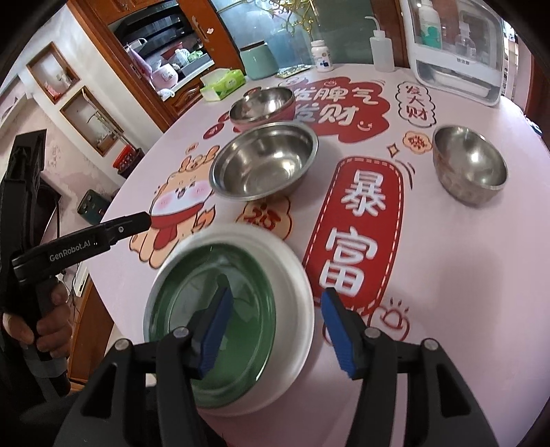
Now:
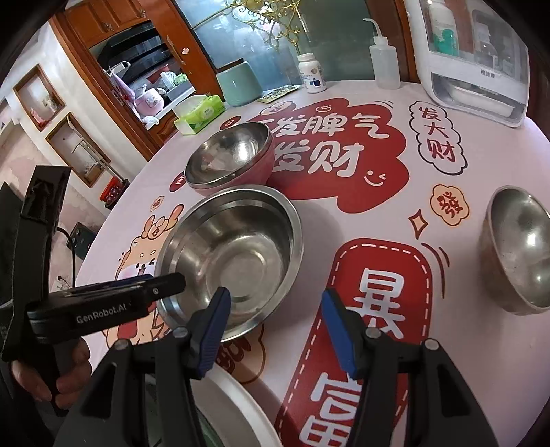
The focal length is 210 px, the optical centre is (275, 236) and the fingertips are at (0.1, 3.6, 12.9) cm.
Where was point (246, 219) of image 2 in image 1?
[278, 143]
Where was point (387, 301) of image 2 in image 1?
[372, 187]
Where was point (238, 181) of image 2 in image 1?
[271, 120]
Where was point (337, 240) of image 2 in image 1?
[338, 156]
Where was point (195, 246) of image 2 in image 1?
[238, 160]
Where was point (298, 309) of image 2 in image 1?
[314, 192]
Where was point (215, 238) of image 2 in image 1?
[253, 155]
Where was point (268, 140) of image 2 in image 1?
[291, 98]
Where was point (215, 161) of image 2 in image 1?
[251, 111]
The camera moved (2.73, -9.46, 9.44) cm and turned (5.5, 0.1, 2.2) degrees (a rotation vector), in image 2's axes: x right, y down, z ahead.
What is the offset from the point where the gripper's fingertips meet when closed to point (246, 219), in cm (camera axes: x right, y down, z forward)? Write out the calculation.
Match in image 1: (278, 143)
Lens distortion: too large to triangulate
Depth ≈ 21.8 cm
Right of the camera = (x - centre x) · depth / focal length = (246 - 275) · 21.8 / 210 = -3.0 cm
Down from the camera = (y - centre y) · depth / focal length = (219 - 236) · 21.8 / 210 = -1.8 cm
From the fingertips = (right, down, depth) - fingertips = (-3.0, -1.8, 21.8) - (0.1, 3.6, 12.9) = (-3.1, -5.4, 8.9) cm
Is that point where the fingertips would close? no
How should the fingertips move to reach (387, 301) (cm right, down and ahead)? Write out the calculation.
Match in image 1: (372, 187)
Lens distortion: too large to triangulate
Depth ≈ 14.7 cm
Right of the camera ≈ 9.0 cm
Down from the camera ≈ 5.2 cm
From the fingertips = (right, down, depth) - fingertips = (9.0, 5.2, 14.7) - (0.1, 3.6, 12.9) = (8.9, 1.6, 1.8) cm
Is that point where the fingertips would close? no
